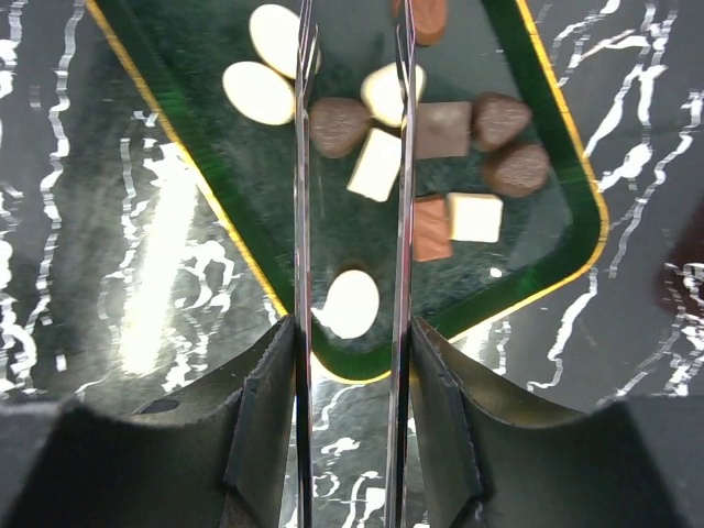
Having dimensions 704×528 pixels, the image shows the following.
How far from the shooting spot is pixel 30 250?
0.246 m

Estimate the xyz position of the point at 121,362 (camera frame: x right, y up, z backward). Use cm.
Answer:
(-14.6, -5.8, -26.5)

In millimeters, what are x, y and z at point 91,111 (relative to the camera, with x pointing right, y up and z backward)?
(-143, 85, -230)

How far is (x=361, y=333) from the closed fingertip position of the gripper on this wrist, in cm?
10.0

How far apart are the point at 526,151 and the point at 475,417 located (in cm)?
19.5

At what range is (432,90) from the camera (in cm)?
23.3

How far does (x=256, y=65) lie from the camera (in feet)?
0.715

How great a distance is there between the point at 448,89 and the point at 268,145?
0.335ft

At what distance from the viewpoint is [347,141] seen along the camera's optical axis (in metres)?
0.222

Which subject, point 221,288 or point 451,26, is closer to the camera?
point 451,26

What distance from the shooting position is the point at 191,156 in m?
0.218

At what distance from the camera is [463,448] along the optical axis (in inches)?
2.80

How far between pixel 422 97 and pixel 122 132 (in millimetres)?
165

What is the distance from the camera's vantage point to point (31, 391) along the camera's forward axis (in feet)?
0.876

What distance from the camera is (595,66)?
236mm

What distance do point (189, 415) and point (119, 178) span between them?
0.214 metres

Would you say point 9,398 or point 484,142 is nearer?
point 484,142

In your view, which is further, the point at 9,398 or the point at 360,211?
the point at 9,398

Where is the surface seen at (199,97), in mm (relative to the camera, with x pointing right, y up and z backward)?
(-84, 91, -228)

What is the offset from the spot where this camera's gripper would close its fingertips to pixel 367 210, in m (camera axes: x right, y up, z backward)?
(0.008, 0.052, -0.096)

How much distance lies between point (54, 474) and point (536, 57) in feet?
0.802

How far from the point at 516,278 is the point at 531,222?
3.4 cm

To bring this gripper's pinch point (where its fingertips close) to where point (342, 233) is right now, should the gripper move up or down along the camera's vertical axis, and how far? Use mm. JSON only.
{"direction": "up", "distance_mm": 39}

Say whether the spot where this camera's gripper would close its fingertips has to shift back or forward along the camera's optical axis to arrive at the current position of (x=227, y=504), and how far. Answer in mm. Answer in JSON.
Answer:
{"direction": "back", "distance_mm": 81}

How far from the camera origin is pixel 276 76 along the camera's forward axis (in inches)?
8.67
